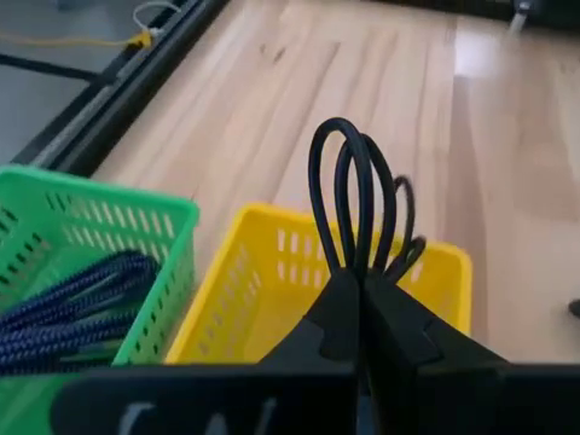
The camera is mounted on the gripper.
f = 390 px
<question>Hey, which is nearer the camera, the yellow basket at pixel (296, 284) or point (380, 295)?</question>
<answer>point (380, 295)</answer>
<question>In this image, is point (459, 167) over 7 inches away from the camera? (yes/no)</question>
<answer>yes</answer>
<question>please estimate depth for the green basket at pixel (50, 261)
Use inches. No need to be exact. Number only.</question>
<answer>10</answer>
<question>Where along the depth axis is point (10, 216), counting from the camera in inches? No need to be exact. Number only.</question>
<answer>9</answer>
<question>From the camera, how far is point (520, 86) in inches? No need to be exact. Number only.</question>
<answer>13</answer>
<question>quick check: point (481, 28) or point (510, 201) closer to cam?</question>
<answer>point (510, 201)</answer>
